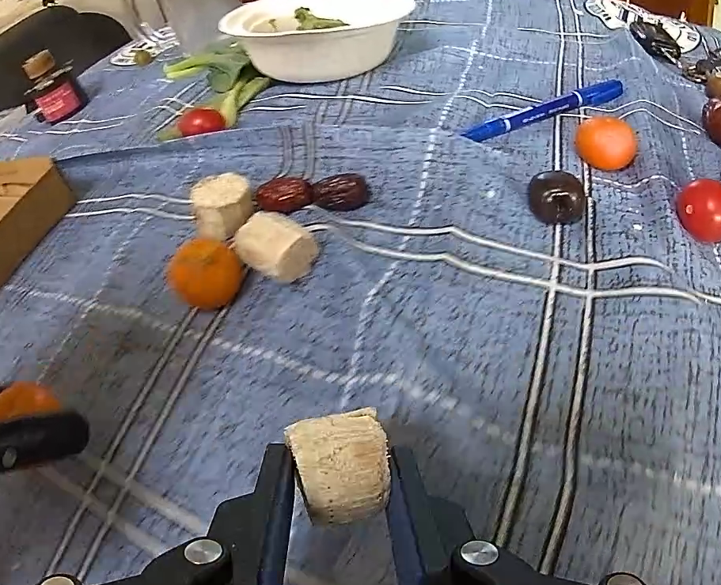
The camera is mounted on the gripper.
Verify: the point at (227, 413) has smaller depth from the camera than the point at (190, 555). Yes or no?
Answer: No.
camera to the point at (159, 416) distance pls
Answer: Approximately 7.0 inches.
For this image, determine the depth of the point at (479, 369).
Answer: Approximately 6.6 inches.
Which is further off, the point at (559, 129) or the point at (122, 413)?
Answer: The point at (559, 129).
What distance is there between the point at (559, 129) and the point at (227, 413)?
Answer: Approximately 9.4 inches.
